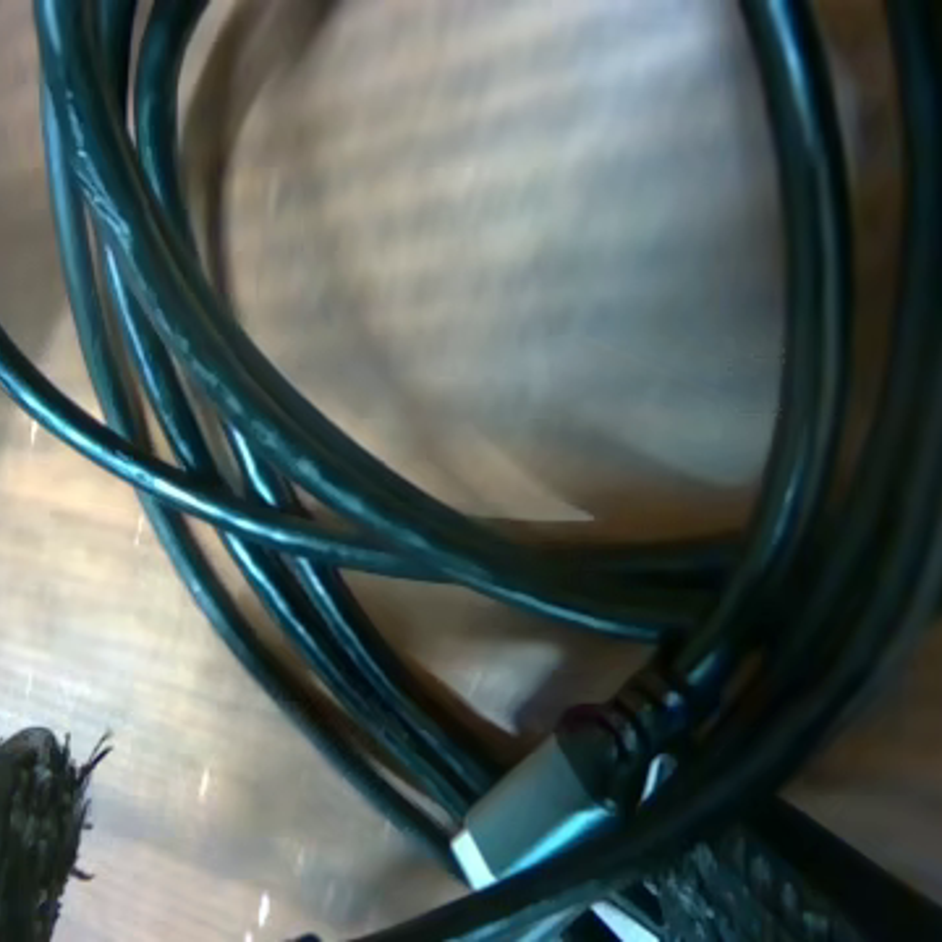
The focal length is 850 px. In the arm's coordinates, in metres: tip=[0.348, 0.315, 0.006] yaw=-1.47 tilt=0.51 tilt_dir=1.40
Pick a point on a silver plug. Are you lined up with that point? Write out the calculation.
Silver plug: pixel (542, 812)
Spot straight below the gripper: (429, 715)
Error right in the image ≈ 0.019 m
Error up in the image ≈ 0.003 m
Image right, in the arm's axes = (cos(yaw), sin(yaw)) = (cos(-1.47), sin(-1.47)) = (0.101, -0.995)
Image up, in the arm's axes = (-sin(yaw), cos(yaw)) = (0.995, 0.101)
Move = error right × image right + error up × image up = 0.019 × (0.101, -0.995) + 0.003 × (0.995, 0.101) = (0.005, -0.019) m
New position = tip + move = (0.348, 0.315) + (0.005, -0.019) = (0.353, 0.296) m
Distance to move = √(0.005² + (-0.019)²) = 0.01965 m
Lined up (within 0.02 m)? 0.01965 < 0.02, so yes
